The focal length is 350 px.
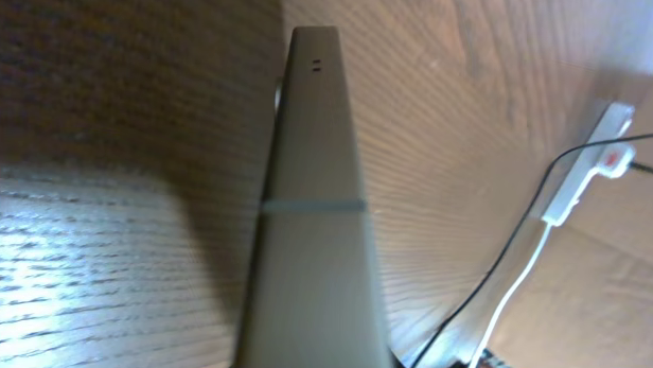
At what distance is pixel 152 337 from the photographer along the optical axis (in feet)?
0.367

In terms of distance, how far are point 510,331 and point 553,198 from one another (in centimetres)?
56.5

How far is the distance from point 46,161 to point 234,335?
10.0 centimetres

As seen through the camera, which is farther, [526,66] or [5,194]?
[526,66]

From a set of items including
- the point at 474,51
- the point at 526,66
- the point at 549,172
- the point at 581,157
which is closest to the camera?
the point at 474,51

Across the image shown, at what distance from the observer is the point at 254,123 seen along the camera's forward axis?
0.333ft

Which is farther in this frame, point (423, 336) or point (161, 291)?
point (423, 336)

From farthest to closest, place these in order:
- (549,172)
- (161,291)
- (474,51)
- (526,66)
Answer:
(549,172) → (526,66) → (474,51) → (161,291)

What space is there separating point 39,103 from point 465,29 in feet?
0.520

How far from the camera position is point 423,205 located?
0.699 ft

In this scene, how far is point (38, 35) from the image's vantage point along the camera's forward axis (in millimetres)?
62

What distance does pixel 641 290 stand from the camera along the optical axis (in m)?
0.786

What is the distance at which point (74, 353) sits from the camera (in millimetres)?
95

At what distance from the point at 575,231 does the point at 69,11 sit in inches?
41.60

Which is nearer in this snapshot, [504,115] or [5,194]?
[5,194]

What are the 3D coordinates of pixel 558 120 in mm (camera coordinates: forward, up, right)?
(347, 65, 235)

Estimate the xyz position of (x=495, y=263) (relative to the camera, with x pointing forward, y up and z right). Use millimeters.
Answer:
(461, -107, 227)

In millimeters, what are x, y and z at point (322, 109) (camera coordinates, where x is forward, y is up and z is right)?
(68, 15, -1)

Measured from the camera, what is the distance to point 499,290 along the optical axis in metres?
0.591

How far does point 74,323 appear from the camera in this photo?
9.1 cm

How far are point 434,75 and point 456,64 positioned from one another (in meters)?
0.018

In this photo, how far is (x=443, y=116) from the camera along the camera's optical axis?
178 millimetres
